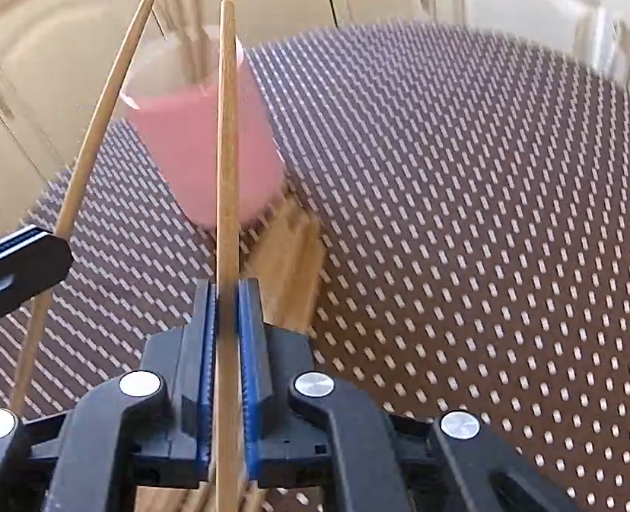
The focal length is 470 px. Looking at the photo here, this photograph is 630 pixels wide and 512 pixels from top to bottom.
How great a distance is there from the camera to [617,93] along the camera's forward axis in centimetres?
33.9

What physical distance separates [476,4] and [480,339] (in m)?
0.634

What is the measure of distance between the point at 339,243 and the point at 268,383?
23.0 cm

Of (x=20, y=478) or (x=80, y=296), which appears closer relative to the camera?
(x=20, y=478)

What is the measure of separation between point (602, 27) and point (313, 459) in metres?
0.633

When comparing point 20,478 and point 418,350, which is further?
point 418,350

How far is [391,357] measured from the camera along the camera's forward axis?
0.873 ft

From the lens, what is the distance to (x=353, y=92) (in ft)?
1.295

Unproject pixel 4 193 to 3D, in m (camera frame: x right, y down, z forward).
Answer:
(-0.781, -0.135, 0.988)

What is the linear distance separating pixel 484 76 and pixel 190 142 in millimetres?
272

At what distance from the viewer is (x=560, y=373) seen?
237mm

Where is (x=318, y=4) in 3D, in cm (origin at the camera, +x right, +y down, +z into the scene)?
(2.8, -64.0, 108.3)

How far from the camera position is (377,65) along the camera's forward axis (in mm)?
411

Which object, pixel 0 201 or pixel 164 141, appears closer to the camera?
pixel 164 141

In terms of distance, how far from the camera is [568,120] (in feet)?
1.095

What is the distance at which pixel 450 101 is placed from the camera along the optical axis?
0.367 metres

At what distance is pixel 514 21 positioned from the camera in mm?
615

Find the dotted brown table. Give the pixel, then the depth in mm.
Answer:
(491, 202), 306 mm
